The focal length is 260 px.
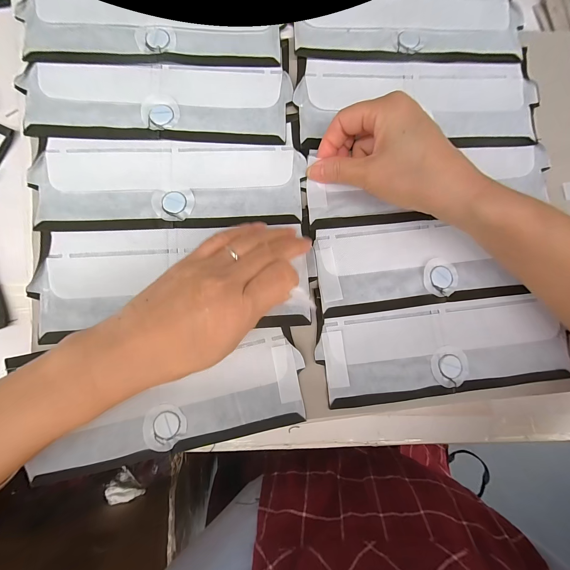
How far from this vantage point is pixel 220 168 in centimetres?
24.5

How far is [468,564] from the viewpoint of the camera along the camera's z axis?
174 mm

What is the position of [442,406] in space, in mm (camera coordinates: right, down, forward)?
(163, 125, 267)

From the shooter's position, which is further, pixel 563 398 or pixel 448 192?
pixel 563 398

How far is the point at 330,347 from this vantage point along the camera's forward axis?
0.780ft

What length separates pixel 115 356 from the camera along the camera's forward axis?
0.156 m

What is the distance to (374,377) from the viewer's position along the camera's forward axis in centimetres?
23.7

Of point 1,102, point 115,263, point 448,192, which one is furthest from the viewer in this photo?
point 1,102

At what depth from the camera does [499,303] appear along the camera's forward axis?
24.0 cm

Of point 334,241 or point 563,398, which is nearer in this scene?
point 334,241

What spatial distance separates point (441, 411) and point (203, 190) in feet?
1.060

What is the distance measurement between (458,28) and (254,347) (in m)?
0.376

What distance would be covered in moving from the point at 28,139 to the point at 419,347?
0.404 meters

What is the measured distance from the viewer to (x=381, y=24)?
26.4 centimetres

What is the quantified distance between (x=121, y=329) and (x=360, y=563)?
228 mm

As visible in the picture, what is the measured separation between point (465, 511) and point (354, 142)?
0.335 m

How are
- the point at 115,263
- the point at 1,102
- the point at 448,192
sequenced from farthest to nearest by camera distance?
the point at 1,102 > the point at 115,263 > the point at 448,192

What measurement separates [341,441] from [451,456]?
1.119 ft

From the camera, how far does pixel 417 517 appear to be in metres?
0.207

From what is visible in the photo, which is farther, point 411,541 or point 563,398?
point 563,398

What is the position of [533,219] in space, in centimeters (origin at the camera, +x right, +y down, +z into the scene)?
(16.9, -4.5, 17.7)

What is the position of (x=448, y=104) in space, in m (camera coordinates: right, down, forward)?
(0.163, -0.179, 0.258)

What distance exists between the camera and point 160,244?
0.774 feet
